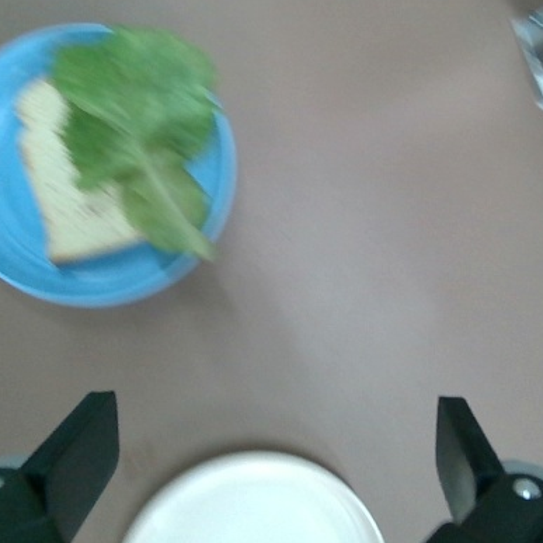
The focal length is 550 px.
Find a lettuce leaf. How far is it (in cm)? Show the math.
Pixel: (135, 89)
Opposite edges: (130, 221), (135, 29)
Size in pixels = sqrt((135 - 130)^2 + (221 - 29)^2) = 192 px
Physical size: about 13.7 cm
Distance from the camera = focal length * physical size / size in pixels = 550 * 13.7 / 192 = 39.2 cm
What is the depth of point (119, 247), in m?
0.396
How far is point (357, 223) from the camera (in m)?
0.436
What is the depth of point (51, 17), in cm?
40.9
